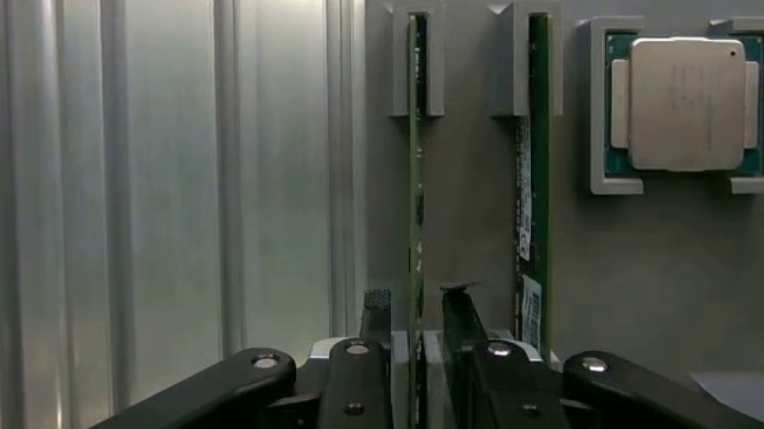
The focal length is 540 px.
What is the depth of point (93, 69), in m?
0.188
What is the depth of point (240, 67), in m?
0.190
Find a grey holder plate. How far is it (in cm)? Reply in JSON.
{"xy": [478, 252], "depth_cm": 18.6}
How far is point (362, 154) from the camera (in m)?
0.190
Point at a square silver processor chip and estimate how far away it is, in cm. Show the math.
Position in the image: (683, 103)
Endpoints: (684, 169), (689, 37)
Apparent span = sqrt((689 - 684)^2 + (169 - 37)^2) = 132 px
Actual span ≈ 4.3 cm
Depth = focal length * actual span / apparent span = 540 * 4.3 / 132 = 17.6 cm
